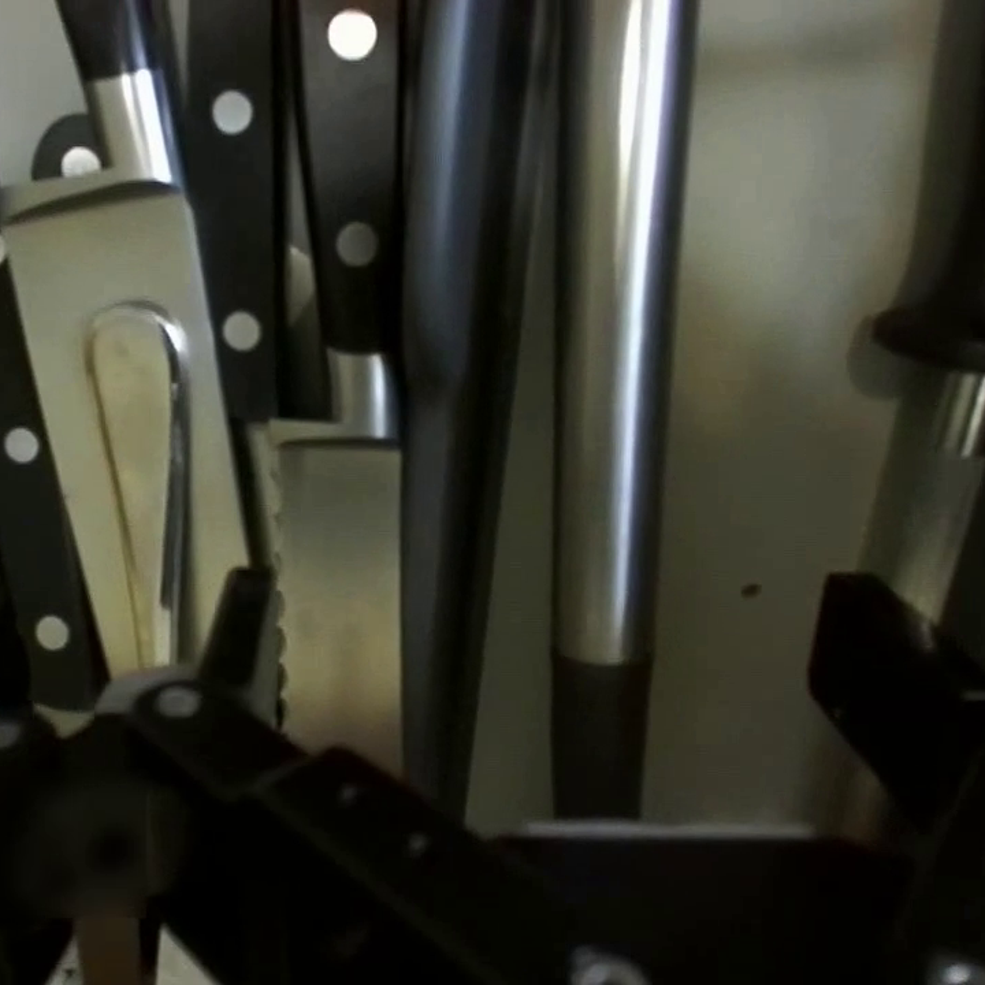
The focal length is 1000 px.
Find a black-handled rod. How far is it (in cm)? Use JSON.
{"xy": [961, 409], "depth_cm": 17.3}
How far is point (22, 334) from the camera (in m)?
0.198
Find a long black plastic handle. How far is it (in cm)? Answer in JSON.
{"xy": [464, 342], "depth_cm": 17.9}
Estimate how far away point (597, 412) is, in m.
0.174
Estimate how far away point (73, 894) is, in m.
0.114
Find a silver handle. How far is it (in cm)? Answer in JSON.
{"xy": [617, 342], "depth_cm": 17.0}
